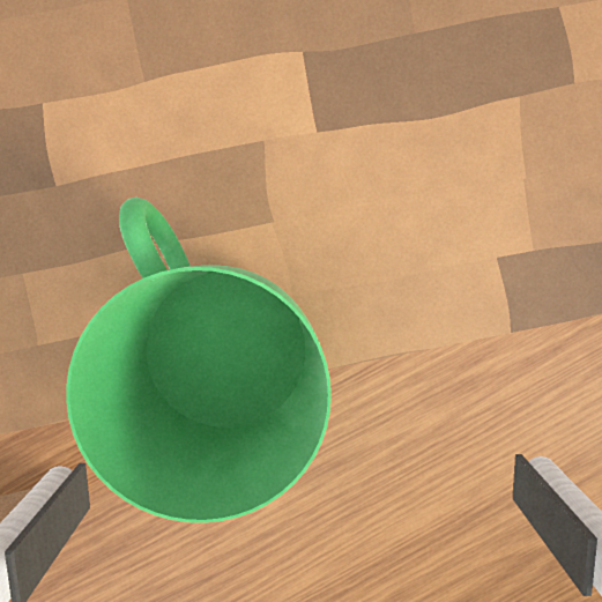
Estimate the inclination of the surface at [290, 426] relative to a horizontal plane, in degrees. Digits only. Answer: 86
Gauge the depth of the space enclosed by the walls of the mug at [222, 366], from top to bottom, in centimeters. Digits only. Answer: 8
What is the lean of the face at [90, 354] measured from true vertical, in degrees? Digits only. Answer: 1
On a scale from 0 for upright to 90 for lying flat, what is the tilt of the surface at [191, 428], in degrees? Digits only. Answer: 7
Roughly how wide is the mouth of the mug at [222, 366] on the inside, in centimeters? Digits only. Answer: 9
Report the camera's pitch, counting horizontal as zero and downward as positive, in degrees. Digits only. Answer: 83
